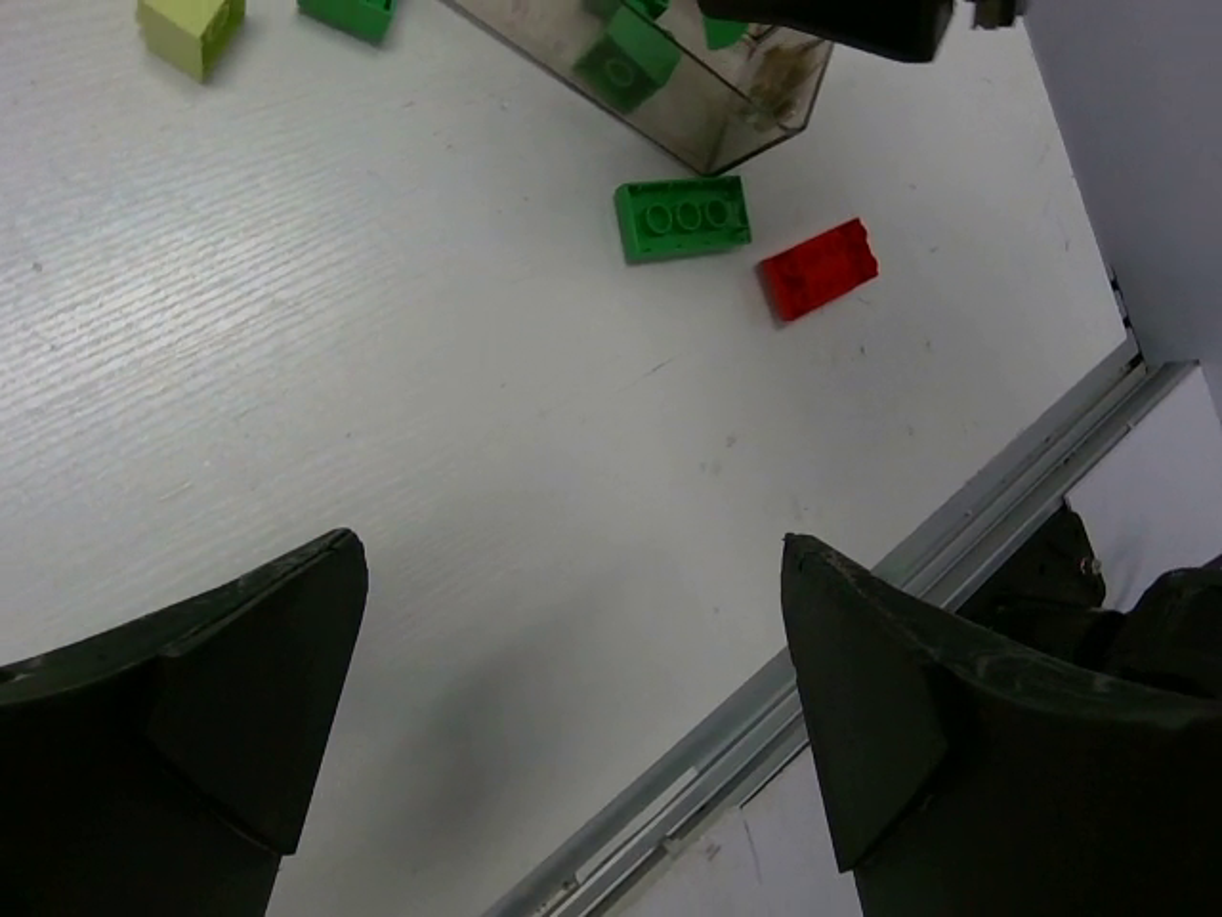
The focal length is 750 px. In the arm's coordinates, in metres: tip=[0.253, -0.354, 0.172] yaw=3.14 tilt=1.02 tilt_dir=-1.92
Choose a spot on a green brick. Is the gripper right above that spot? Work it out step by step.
Green brick: at (682, 214)
Spot straight below the gripper: (386, 525)
Offset right in the picture ≈ 0.128 m
Offset up in the picture ≈ 0.140 m
Picture right, in the arm's axes = (cos(yaw), sin(yaw)) = (cos(3.14), sin(3.14)) = (-1.000, 0.002)
Picture up, in the arm's axes = (-sin(yaw), cos(yaw)) = (-0.002, -1.000)
Move = offset right × picture right + offset up × picture up = 0.128 × (-1.000, 0.002) + 0.140 × (-0.002, -1.000) = (-0.128, -0.140) m
New position = tip + move = (0.253, -0.354) + (-0.128, -0.140) = (0.125, -0.494) m
Length of the move = √((-0.128)² + (-0.140)²) = 0.190 m
Lined up (within 0.02 m)? 0.190 ≥ 0.02, so no
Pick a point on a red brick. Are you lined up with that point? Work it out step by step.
Red brick: at (816, 268)
Spot straight below the gripper: (386, 525)
Offset right in the picture ≈ 0.197 m
Offset up in the picture ≈ 0.121 m
Picture right, in the arm's axes = (cos(yaw), sin(yaw)) = (cos(3.14), sin(3.14)) = (-1.000, 0.002)
Picture up, in the arm's axes = (-sin(yaw), cos(yaw)) = (-0.002, -1.000)
Move = offset right × picture right + offset up × picture up = 0.197 × (-1.000, 0.002) + 0.121 × (-0.002, -1.000) = (-0.197, -0.121) m
New position = tip + move = (0.253, -0.354) + (-0.197, -0.121) = (0.056, -0.475) m
Length of the move = √((-0.197)² + (-0.121)²) = 0.231 m
Lined up (within 0.02 m)? 0.231 ≥ 0.02, so no
